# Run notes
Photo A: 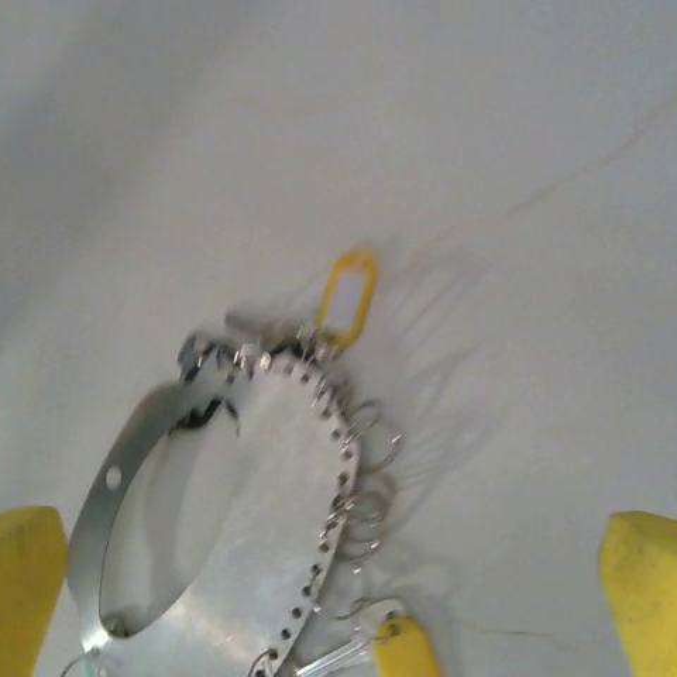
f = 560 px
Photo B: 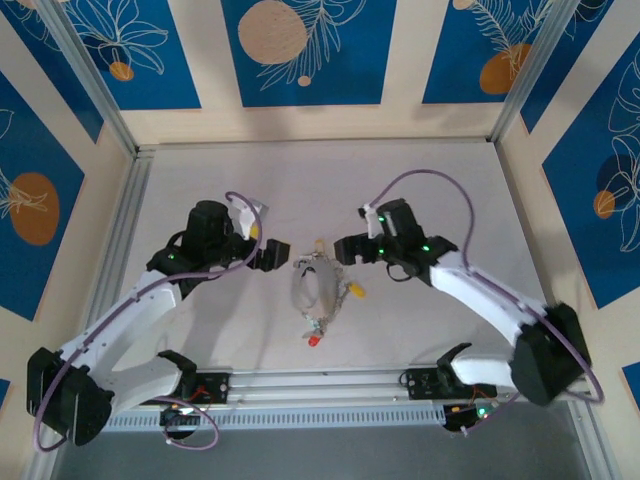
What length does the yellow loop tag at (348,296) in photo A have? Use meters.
0.049 meters
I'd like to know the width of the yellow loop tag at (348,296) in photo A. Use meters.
0.023 meters
